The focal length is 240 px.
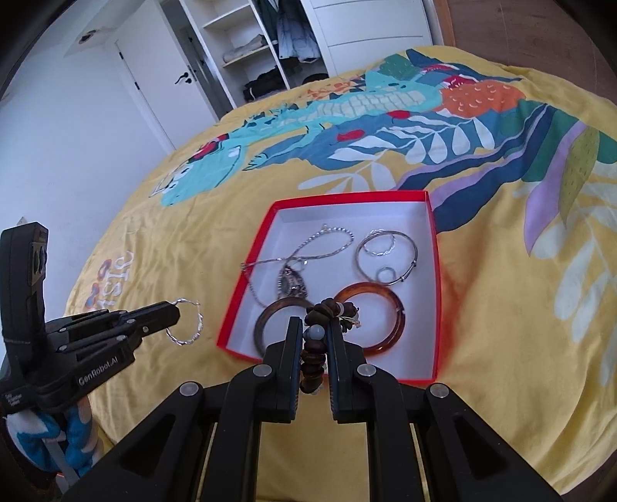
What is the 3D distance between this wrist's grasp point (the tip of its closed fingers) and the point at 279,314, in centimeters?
13.3

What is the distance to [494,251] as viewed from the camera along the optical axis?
182 millimetres

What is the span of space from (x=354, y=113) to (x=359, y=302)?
1.696 ft

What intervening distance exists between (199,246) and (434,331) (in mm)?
379

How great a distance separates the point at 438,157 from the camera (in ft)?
1.037

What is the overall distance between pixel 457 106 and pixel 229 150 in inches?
25.52

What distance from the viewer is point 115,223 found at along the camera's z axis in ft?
2.534

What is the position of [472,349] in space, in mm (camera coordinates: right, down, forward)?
(131, 70, 155)

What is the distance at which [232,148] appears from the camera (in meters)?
0.651

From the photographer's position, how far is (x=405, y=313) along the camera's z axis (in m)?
0.208

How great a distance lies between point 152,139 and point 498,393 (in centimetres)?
283.1

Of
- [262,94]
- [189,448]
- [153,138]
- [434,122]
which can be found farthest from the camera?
[153,138]

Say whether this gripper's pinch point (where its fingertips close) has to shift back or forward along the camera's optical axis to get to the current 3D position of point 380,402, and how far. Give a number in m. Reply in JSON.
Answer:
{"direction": "back", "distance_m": 0.072}

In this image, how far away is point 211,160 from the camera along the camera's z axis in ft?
2.128

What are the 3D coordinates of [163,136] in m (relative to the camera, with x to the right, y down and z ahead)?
(-1.580, -1.334, 1.857)

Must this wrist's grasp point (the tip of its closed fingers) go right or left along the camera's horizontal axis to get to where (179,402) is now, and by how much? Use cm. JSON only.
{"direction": "left", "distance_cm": 4.0}

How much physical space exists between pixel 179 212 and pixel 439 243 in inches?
21.18

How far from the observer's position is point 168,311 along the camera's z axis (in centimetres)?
16.5

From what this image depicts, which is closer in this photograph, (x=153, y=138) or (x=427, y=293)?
(x=427, y=293)

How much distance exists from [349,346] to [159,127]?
2738mm

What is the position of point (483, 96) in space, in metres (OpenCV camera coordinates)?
(0.369, -0.365, 0.320)

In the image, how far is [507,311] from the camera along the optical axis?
157mm

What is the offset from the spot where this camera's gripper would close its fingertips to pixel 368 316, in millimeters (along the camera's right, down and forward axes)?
(50, 14, 91)

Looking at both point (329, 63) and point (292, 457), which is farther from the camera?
point (329, 63)

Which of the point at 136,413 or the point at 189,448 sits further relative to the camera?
the point at 136,413

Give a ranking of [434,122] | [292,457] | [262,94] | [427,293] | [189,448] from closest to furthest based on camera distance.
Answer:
[189,448] < [292,457] < [427,293] < [434,122] < [262,94]

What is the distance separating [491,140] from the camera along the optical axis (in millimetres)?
291
